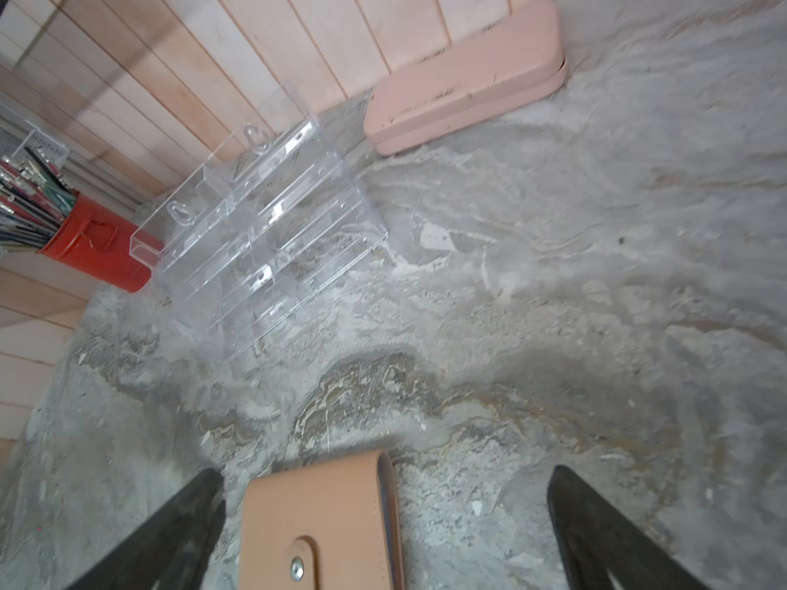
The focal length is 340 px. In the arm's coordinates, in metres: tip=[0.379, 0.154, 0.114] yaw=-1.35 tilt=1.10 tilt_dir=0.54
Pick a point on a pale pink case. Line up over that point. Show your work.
Pale pink case: pixel (505, 67)
Going straight down, the gripper lands at: (492, 501)
Gap right in the image ≈ 0.060 m
Gap up in the image ≈ 0.263 m
Image right, in the arm's axes = (cos(yaw), sin(yaw)) = (cos(-1.35), sin(-1.35)) = (0.219, -0.976)
Image up, in the arm's axes = (-sin(yaw), cos(yaw)) = (0.976, 0.219)
Move = gap right * image right + gap up * image up = 0.060 * (0.219, -0.976) + 0.263 * (0.976, 0.219) = (0.270, -0.001) m
Target = tip + move = (0.379, 0.154) + (0.270, -0.001) = (0.649, 0.153) m
Length of the move = sqrt(0.270^2 + (-0.001)^2) = 0.270 m
Lined up before moving (within 0.02 m)? 0.270 >= 0.02, so no
